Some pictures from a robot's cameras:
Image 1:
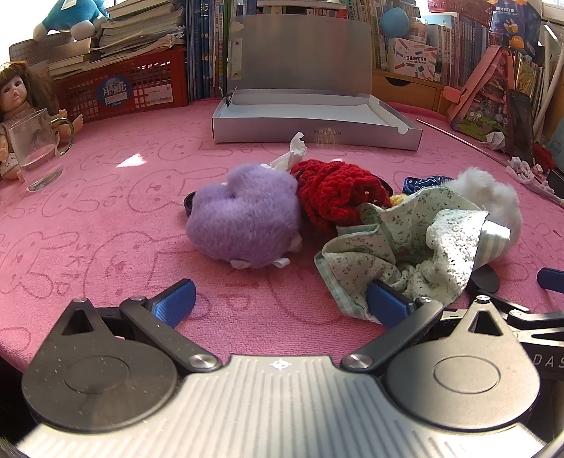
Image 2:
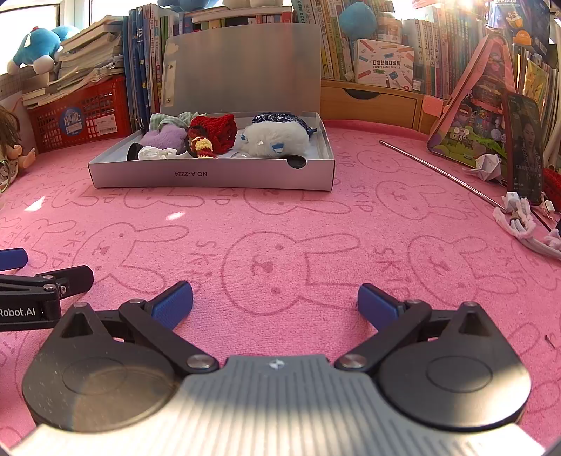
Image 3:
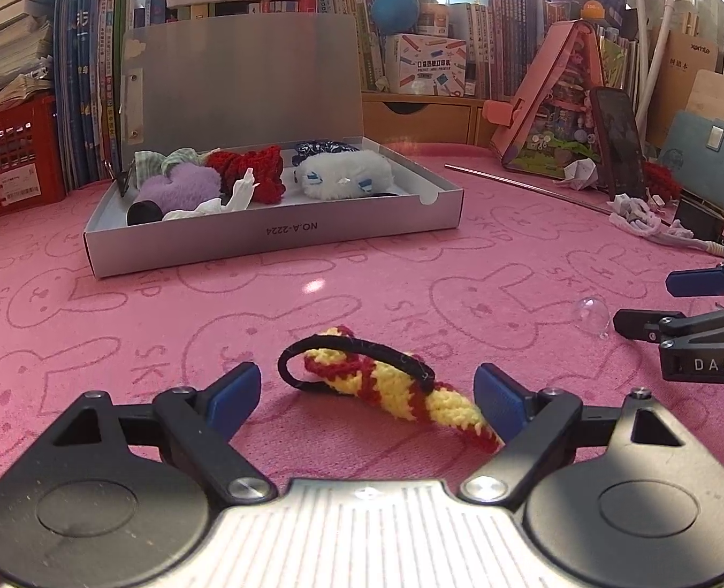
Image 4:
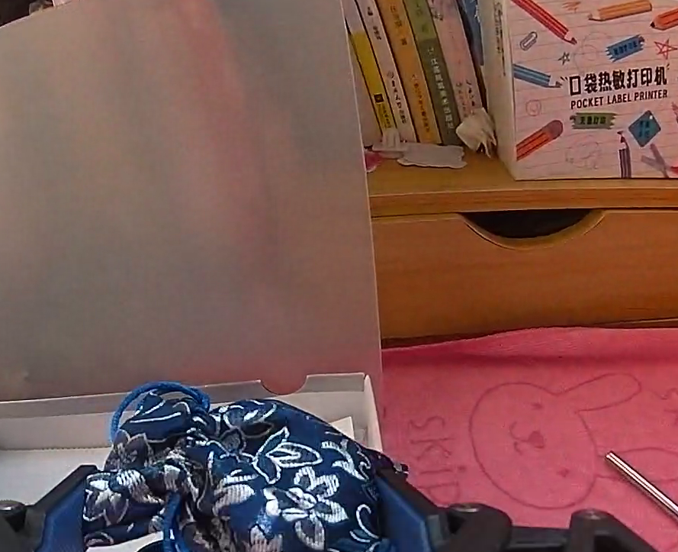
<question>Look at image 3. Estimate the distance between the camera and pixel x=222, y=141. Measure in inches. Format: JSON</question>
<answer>{"value_in": 17.7}</answer>
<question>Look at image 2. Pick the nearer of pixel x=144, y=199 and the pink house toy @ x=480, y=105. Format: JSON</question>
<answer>{"value": "pixel x=144, y=199"}</answer>
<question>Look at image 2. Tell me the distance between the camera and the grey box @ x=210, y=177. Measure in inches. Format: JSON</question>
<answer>{"value_in": 10.2}</answer>
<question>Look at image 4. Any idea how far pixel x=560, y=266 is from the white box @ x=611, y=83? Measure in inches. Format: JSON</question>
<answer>{"value_in": 3.8}</answer>
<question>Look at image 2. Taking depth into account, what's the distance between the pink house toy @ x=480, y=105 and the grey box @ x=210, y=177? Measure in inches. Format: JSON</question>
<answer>{"value_in": 16.7}</answer>
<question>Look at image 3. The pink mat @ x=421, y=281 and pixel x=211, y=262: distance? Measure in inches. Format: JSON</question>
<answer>{"value_in": 5.7}</answer>
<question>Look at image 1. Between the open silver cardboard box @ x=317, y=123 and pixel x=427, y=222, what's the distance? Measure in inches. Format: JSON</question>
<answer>{"value_in": 9.0}</answer>
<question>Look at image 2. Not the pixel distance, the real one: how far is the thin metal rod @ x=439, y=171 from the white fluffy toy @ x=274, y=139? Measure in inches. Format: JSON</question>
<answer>{"value_in": 9.3}</answer>
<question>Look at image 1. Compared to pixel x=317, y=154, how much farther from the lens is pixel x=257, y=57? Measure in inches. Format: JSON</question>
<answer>{"value_in": 6.7}</answer>
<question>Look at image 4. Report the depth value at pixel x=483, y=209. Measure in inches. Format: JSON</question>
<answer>{"value_in": 10.7}</answer>
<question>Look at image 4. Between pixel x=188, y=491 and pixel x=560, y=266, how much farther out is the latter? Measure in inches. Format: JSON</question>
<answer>{"value_in": 6.6}</answer>
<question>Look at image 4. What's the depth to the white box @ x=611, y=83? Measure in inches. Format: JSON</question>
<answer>{"value_in": 9.6}</answer>
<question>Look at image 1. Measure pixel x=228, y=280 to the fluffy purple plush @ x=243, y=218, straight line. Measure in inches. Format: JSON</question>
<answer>{"value_in": 1.6}</answer>
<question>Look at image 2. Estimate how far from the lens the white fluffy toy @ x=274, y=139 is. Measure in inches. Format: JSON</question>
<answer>{"value_in": 12.0}</answer>
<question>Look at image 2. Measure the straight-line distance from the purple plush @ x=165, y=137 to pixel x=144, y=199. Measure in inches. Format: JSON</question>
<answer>{"value_in": 4.3}</answer>
